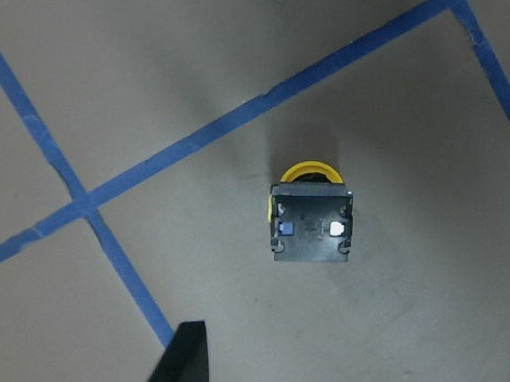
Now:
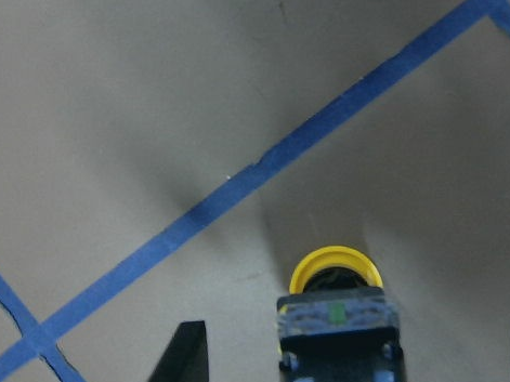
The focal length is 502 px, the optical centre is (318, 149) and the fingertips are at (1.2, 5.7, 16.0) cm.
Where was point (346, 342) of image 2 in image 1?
[316, 203]
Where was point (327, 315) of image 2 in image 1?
[306, 190]
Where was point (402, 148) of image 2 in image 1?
[373, 97]
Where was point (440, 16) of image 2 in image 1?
[415, 4]
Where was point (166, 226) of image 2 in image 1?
[192, 132]
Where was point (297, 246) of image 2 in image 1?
[287, 159]
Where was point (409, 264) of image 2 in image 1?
[367, 182]
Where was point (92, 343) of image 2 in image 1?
[125, 212]
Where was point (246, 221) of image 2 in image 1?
[252, 135]
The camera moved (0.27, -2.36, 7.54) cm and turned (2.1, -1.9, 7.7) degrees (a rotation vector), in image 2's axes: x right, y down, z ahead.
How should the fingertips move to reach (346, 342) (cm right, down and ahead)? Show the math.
Same point in image 1: (316, 203)
Lens distortion: small
With the camera's turn undone = (316, 203) rotated by (-2.1, 1.9, -7.7) degrees = (341, 220)
Parallax in y = 220 − 342 = -122 px
Pixels from centre = 220 − 149 = 71 px
Depth = (focal length × move down − pixels from centre × move ahead) ÷ parallax = (502 × (-2.36) − 71 × 7.54) ÷ (-122) = (-1184.72 − 535.34) ÷ (-122) = -1720.06 ÷ (-122) = 14.1 cm
Right of the camera = (x − centre x) × depth ÷ focal length = (346 − 318) × 14.1 ÷ 502 = 0.8 cm
Down from the camera = (y − centre y) × depth ÷ focal length = (342 − 149) × 14.1 ÷ 502 = 5.4 cm
From the fingertips = (right, down, depth) − fingertips = (0.8, 5.4, 14.1) − (1.2, 5.7, 16.0) = (-0.4, -0.3, -1.9) cm
Would the fingertips close on that exact spot? yes
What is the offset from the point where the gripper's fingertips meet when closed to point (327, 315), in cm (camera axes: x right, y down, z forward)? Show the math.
Same point in image 1: (306, 190)
Lens distortion: small
With the camera's turn undone = (306, 190) rotated by (-2.1, 1.9, -7.7) degrees = (329, 209)
Parallax in y = 209 − 315 = -106 px
Pixels from centre = 209 − 149 = 60 px
Depth = (focal length × move down − pixels from centre × move ahead) ÷ parallax = (502 × (-2.36) − 60 × 7.54) ÷ (-106) = (-1184.72 − 452.4) ÷ (-106) = -1637.12 ÷ (-106) = 15.4 cm
Right of the camera = (x − centre x) × depth ÷ focal length = (327 − 318) × 15.4 ÷ 502 = 0.3 cm
Down from the camera = (y − centre y) × depth ÷ focal length = (315 − 149) × 15.4 ÷ 502 = 5.1 cm
From the fingertips = (right, down, depth) − fingertips = (0.3, 5.1, 15.4) − (1.2, 5.7, 16.0) = (-0.9, -0.6, -0.6) cm
Would the fingertips close on that exact spot? yes
